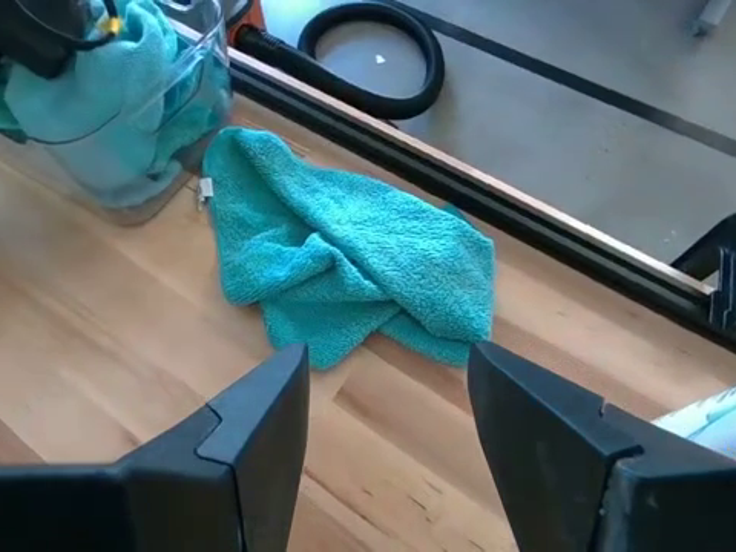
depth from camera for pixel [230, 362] 33.9 cm.
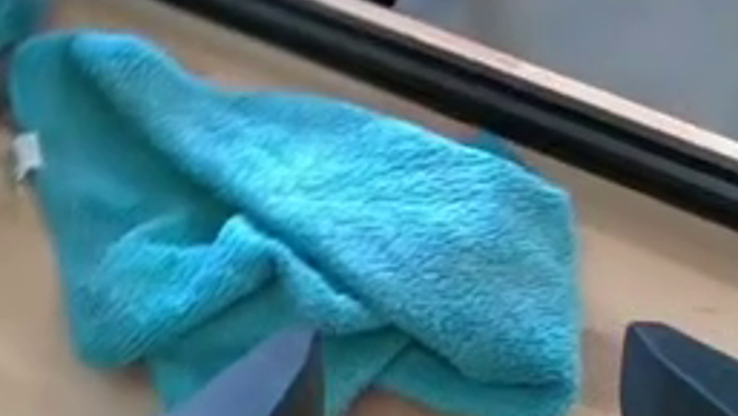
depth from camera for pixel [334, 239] 35.1 cm.
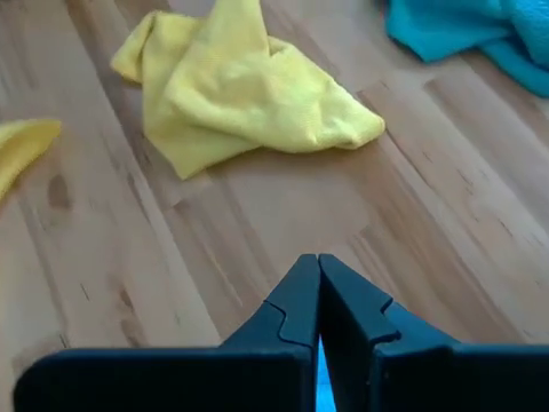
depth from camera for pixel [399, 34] 29.6 cm.
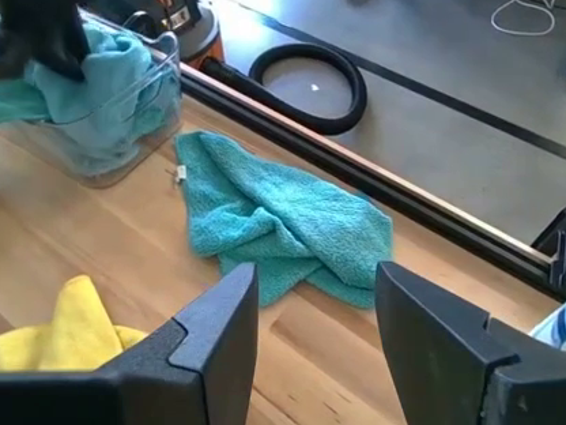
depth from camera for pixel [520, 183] 162.7 cm.
